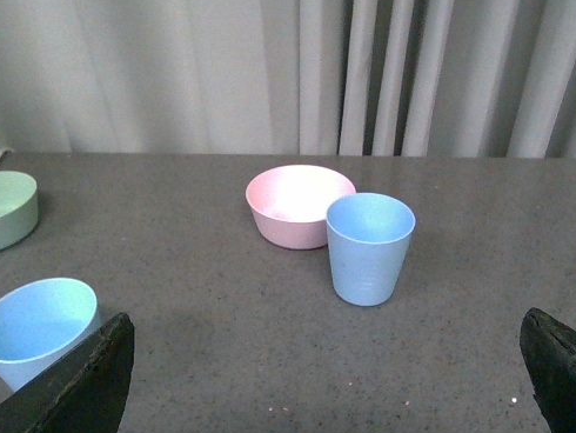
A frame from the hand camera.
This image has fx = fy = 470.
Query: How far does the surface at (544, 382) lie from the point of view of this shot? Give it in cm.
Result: 9.1 centimeters
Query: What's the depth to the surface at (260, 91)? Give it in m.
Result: 0.638 meters
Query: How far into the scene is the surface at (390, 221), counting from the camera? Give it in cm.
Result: 42.9 centimeters
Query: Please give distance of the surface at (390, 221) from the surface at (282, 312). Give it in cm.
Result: 12.8 centimeters
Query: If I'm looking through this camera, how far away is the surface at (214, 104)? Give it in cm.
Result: 66.1 centimeters
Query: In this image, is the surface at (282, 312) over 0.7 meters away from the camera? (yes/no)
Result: no
